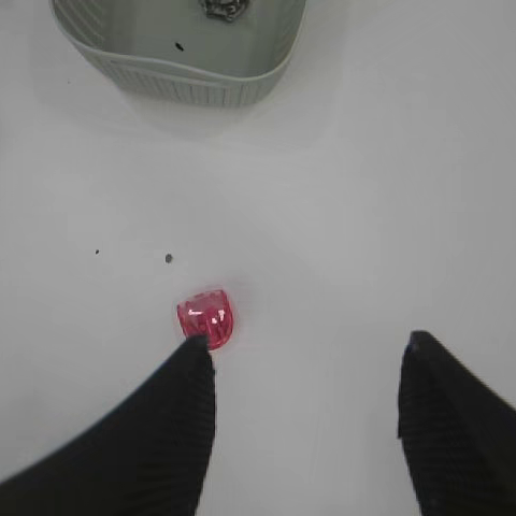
Prompt: How deep is the sharpener seen at (x=206, y=318) relative to the fingertips, in the gripper's pointing direction?
Response: 22.0 cm.

Prompt: What's the lateral misalignment of the sharpener seen at (x=206, y=318) relative to the jaws?
Response: Left: 6.7 cm.

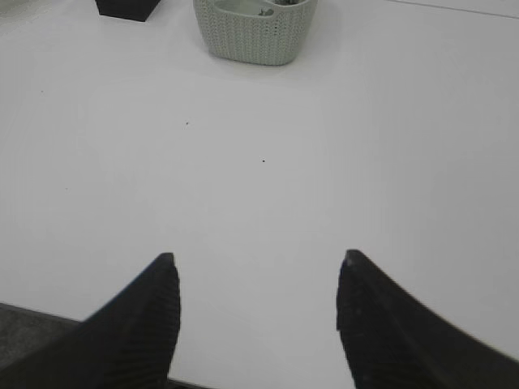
Prompt: How deep is the basket seen at (x=253, y=36) relative to the fingertips, in the gripper's pointing direction?
Response: 40.9 cm.

